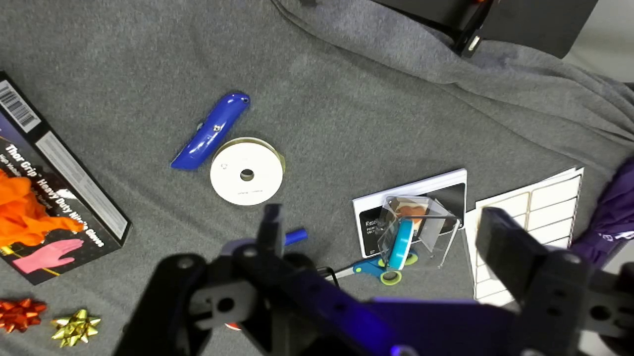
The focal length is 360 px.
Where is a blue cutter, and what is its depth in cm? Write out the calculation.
Position in the image: (213, 131)
Edge pixels: (183, 170), (242, 93)
Span in the image = √((242 − 183)² + (170 − 93)²) = 97 px
Physical span ≈ 13.6 cm
Depth = focal length × physical span / span in the image = 360 × 13.6 / 97 = 50.5 cm
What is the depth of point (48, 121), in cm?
45.0
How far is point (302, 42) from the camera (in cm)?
46.6
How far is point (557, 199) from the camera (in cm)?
70.3
